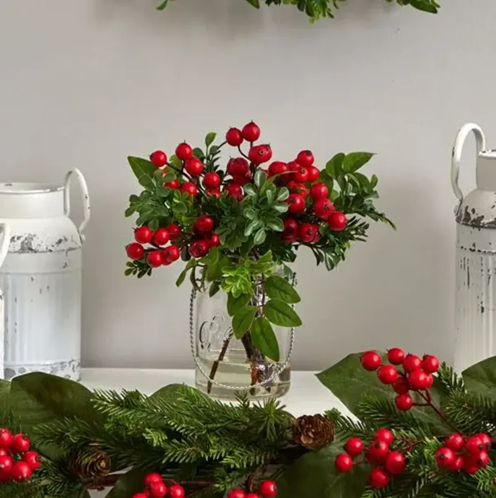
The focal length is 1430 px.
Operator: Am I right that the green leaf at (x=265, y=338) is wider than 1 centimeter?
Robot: Yes.
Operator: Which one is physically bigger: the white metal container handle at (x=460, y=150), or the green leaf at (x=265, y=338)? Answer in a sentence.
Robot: Comparing the white metal container handle at (x=460, y=150) and the green leaf at (x=265, y=338), the one that measures more along its longest axis is the white metal container handle.
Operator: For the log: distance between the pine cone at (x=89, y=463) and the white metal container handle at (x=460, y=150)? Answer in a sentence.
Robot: The 3D distance between the pine cone at (x=89, y=463) and the white metal container handle at (x=460, y=150) comes to 67 centimeters.
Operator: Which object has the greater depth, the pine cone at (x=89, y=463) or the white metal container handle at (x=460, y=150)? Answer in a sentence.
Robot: Of the pine cone at (x=89, y=463) and the white metal container handle at (x=460, y=150), the one with the larger depth is the white metal container handle.
